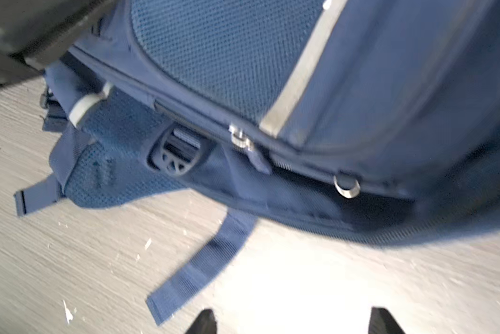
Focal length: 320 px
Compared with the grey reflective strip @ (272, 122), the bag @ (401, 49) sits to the right in the photo.
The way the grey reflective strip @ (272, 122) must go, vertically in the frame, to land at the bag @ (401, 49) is up.
